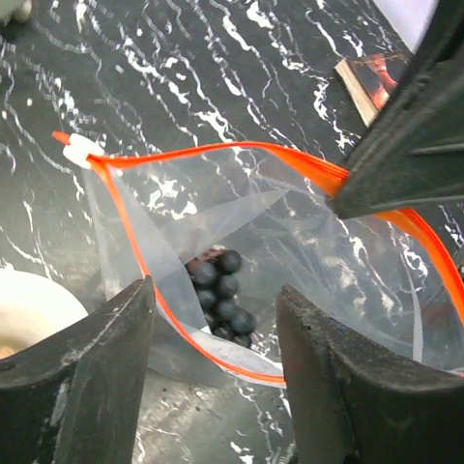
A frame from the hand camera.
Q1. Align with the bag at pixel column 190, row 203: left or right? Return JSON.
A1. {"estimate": "left"}

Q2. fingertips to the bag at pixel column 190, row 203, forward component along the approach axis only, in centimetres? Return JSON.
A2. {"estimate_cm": 21.8}

